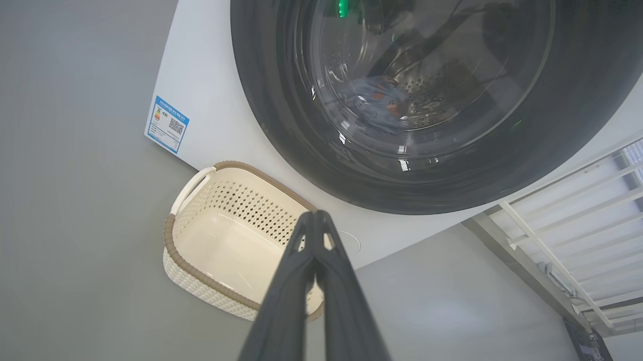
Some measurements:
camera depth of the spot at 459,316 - 84.7 centimetres
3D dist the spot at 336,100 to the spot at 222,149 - 23.3 centimetres
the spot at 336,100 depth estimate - 39.7 centimetres
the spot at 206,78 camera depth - 38.0 centimetres
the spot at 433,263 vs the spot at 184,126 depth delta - 49.7 centimetres
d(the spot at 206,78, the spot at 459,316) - 104.7 centimetres
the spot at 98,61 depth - 53.2 centimetres
